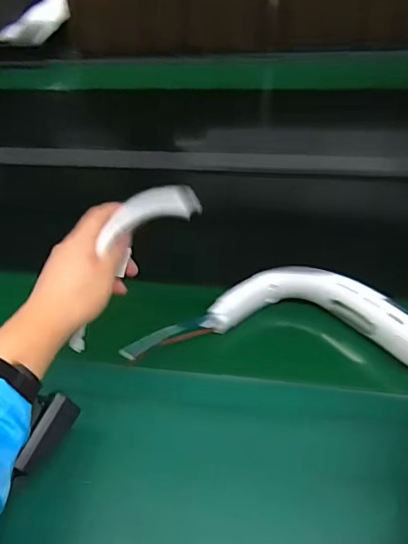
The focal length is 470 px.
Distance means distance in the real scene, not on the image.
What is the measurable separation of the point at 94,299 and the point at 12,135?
48.43 inches

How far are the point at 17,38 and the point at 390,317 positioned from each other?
1144 millimetres

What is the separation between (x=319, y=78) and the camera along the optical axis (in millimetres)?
1217

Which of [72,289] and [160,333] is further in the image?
[160,333]

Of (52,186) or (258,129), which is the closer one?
(52,186)

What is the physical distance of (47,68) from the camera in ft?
4.06

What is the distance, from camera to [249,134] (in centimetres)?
130.4

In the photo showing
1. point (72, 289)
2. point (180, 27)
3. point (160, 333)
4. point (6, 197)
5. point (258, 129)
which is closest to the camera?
point (72, 289)

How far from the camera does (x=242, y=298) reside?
53.0 centimetres

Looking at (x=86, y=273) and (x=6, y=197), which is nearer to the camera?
(x=86, y=273)

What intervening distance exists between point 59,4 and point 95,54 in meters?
0.13

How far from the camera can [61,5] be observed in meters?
1.14

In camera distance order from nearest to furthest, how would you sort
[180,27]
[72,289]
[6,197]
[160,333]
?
[72,289] → [160,333] → [6,197] → [180,27]

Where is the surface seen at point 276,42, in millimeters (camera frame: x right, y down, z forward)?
(171, -549, 1182)

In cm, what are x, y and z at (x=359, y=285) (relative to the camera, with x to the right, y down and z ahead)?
(16.6, 1.5, 51.4)

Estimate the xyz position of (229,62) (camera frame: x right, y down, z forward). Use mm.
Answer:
(61, -520, 1218)

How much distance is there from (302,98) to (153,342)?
3.134ft

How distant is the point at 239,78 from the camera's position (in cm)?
123.9

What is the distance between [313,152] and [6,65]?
2.824 ft

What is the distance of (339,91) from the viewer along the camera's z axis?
122.3 centimetres

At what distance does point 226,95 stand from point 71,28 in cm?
41.5

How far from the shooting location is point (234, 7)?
1129 mm

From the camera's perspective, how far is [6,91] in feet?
4.45
